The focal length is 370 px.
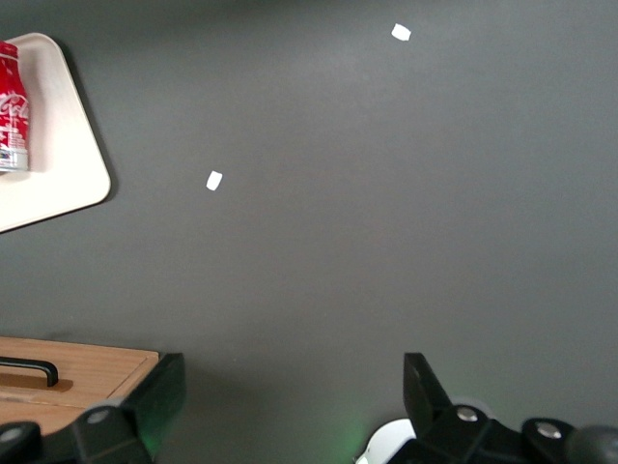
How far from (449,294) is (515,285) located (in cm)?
11.6

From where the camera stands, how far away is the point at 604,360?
26.25 inches

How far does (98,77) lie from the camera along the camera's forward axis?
585 mm

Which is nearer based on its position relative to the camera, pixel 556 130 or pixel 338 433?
pixel 556 130

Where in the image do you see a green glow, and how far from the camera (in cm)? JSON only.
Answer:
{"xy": [346, 441], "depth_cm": 67.8}

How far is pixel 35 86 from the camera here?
1.902 ft

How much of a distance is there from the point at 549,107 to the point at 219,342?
0.681m

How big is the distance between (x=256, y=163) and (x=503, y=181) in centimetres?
41.2

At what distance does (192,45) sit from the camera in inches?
22.84

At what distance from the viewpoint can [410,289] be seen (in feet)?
2.101

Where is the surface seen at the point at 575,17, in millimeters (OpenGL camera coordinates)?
(418, 342, -587)

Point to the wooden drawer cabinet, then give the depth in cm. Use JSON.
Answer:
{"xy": [88, 362], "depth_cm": 59.2}

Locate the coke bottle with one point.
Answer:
(12, 107)

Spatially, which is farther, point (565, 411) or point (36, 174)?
point (565, 411)

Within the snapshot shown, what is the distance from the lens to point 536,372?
667 millimetres

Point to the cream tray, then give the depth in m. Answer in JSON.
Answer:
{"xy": [58, 164], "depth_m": 0.596}

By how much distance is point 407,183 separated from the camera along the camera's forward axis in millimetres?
616

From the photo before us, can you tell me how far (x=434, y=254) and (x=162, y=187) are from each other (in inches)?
18.38

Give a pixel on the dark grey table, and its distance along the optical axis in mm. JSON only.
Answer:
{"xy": [386, 243], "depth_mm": 628}

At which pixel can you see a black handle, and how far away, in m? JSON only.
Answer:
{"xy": [51, 371], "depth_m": 0.523}

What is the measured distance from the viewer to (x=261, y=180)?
0.610 m

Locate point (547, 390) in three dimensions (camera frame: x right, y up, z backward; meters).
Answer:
(0.428, -0.287, -0.672)
